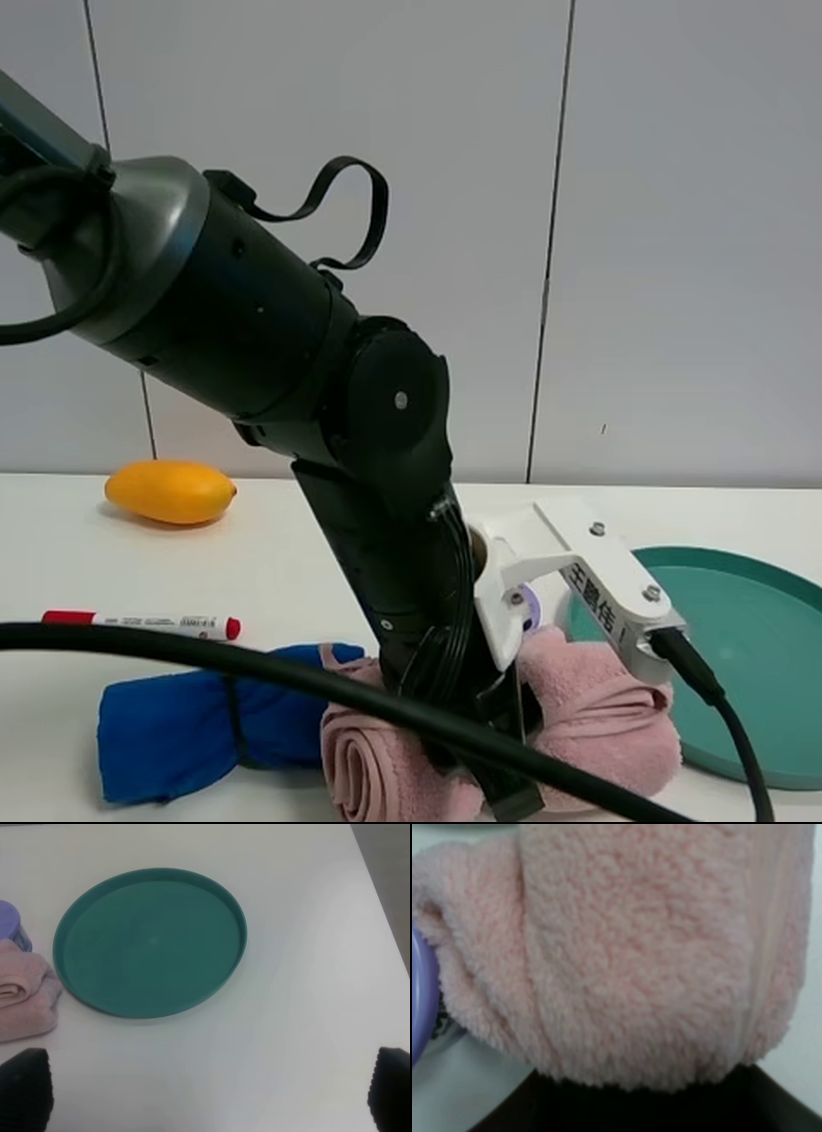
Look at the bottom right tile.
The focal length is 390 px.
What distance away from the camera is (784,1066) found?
0.171 metres

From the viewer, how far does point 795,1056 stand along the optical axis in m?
0.170

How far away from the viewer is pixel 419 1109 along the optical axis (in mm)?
174

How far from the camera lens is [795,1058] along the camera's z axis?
170 mm
